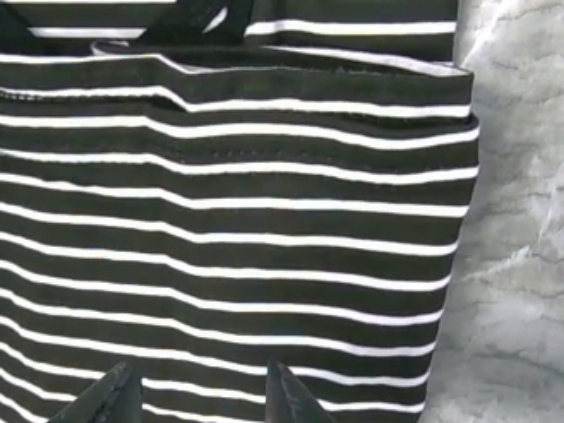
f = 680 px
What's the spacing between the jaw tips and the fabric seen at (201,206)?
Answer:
2 in
